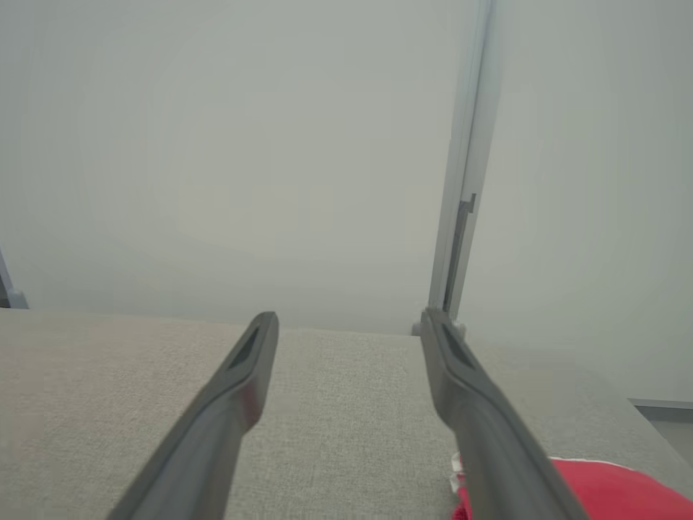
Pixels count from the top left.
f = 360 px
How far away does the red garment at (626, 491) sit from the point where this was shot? approximately 19.5 cm
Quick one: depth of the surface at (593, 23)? approximately 56.8 cm
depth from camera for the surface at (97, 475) approximately 22.4 cm
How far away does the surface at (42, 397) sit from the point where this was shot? approximately 29.0 cm
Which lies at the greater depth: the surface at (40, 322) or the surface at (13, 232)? the surface at (13, 232)
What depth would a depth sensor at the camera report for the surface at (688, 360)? approximately 74.1 cm
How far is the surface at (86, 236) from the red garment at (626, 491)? approximately 94.2 cm
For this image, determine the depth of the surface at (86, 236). approximately 75.9 cm
